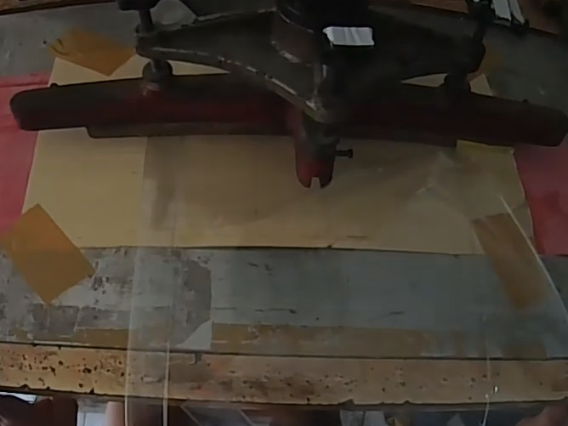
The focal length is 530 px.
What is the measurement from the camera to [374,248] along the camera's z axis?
0.414 meters

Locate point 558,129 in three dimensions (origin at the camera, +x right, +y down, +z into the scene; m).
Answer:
(0.263, -0.088, 0.446)

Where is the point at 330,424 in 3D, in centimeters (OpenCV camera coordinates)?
(7.8, 31.1, 73.8)

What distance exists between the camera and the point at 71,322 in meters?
0.361

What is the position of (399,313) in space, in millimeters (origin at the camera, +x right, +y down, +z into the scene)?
(89, 73, 389)

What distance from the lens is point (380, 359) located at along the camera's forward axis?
1.232 ft

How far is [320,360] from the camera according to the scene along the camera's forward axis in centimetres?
37.1

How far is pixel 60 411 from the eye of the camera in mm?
417

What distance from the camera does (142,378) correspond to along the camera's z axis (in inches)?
13.74

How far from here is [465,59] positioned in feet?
1.229

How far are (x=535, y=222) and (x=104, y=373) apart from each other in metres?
0.389

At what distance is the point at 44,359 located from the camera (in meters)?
0.346

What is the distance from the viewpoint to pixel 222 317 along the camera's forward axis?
0.375m
